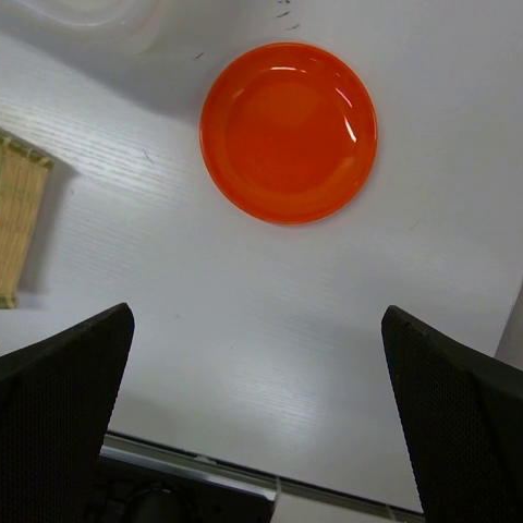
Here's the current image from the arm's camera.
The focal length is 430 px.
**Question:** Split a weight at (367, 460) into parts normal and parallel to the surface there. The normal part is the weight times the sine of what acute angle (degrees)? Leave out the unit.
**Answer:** 90

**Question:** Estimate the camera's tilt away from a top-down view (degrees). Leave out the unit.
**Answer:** 6

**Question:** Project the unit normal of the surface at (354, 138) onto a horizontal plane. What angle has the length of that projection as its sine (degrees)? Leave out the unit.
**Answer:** 11

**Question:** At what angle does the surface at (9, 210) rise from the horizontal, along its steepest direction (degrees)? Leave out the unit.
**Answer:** 34

